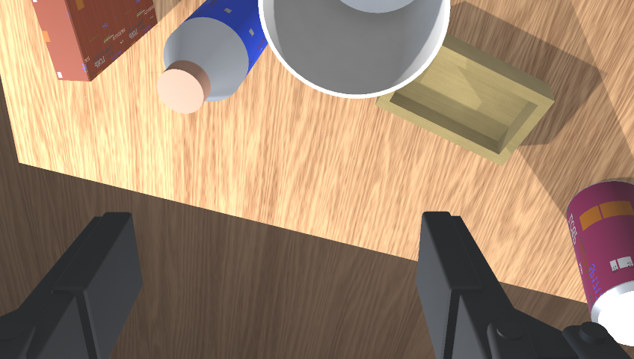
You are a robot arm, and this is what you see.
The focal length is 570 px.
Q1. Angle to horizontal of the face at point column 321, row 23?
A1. about 87°

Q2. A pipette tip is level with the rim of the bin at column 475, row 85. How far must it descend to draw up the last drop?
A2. about 2.0 cm

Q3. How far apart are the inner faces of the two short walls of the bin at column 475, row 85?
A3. about 9.6 cm

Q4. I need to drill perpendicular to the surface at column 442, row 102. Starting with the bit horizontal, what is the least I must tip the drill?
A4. about 90°

